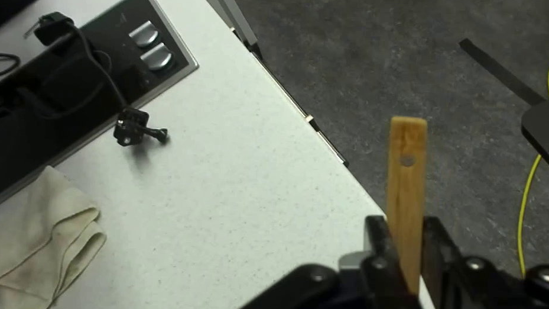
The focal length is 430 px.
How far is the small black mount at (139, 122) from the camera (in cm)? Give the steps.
Physical span ≈ 4.0 cm
Edge pixels: (138, 110), (141, 142)
Apparent span = √((141 - 138)² + (142 - 110)²) = 32 px
Depth = focal length · physical span / apparent span = 430 · 4.0 / 32 = 53.8 cm
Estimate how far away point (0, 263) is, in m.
0.529
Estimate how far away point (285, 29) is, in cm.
213.5
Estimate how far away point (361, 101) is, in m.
1.763
